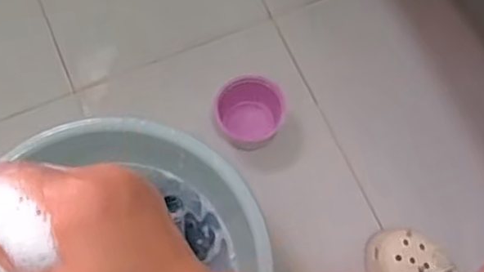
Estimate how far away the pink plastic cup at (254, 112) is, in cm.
80.5
